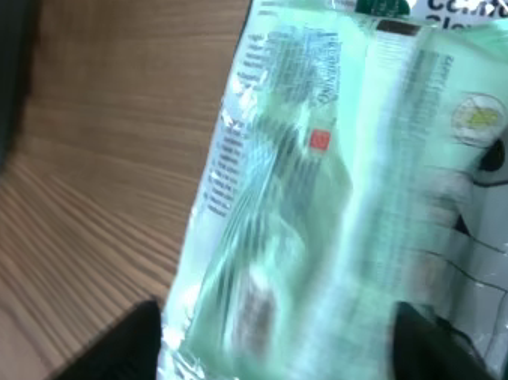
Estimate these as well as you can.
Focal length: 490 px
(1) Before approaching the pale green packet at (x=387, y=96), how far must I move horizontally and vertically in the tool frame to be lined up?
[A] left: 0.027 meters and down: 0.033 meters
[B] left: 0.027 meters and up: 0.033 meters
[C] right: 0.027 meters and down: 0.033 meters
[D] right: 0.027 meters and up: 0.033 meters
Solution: D
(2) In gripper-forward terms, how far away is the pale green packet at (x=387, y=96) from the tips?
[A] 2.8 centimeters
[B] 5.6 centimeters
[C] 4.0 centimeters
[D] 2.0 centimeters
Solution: C
